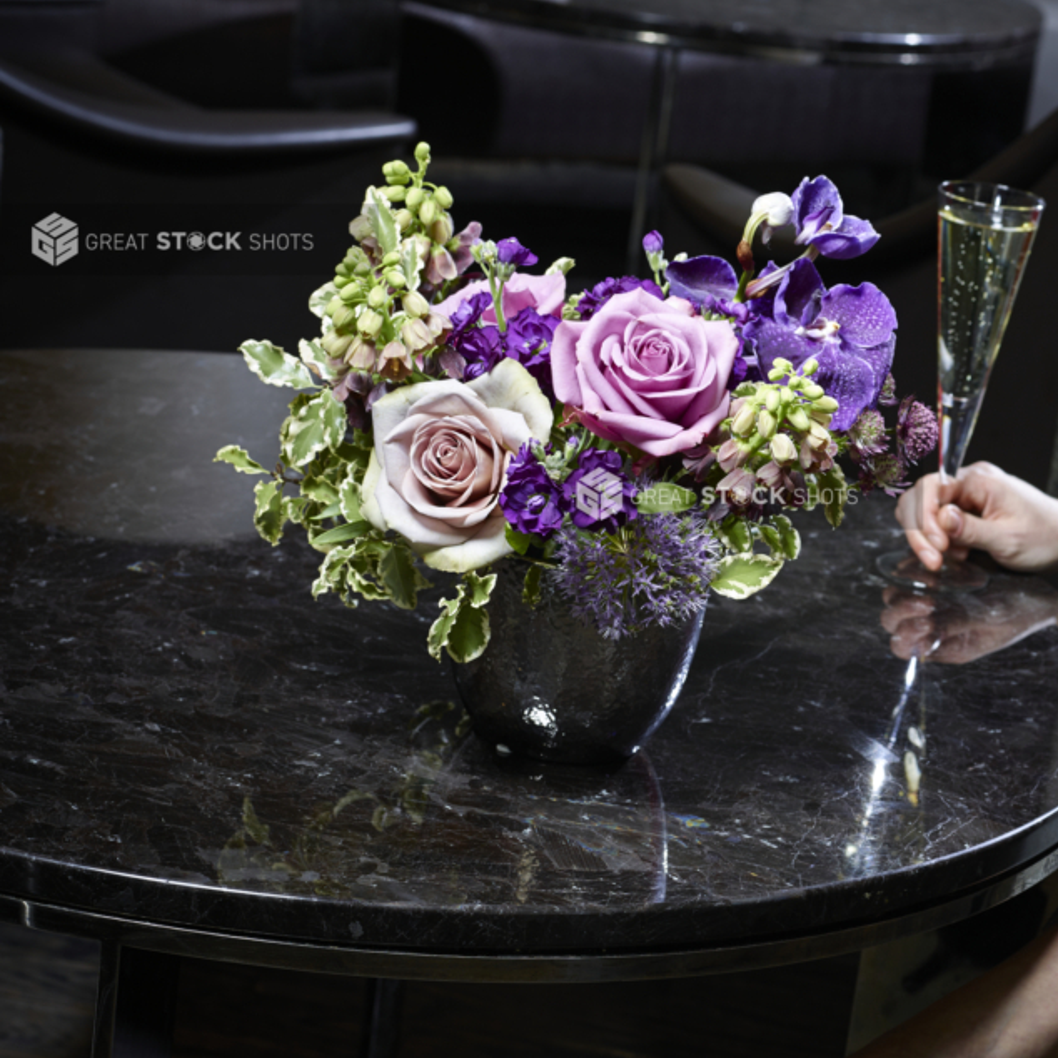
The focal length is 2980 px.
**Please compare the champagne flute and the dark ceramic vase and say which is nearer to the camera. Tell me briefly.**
It looks like the dark ceramic vase is nearer.

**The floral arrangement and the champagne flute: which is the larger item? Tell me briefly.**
The floral arrangement comes out bigger.

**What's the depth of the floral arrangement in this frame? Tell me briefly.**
1.33 metres or so.

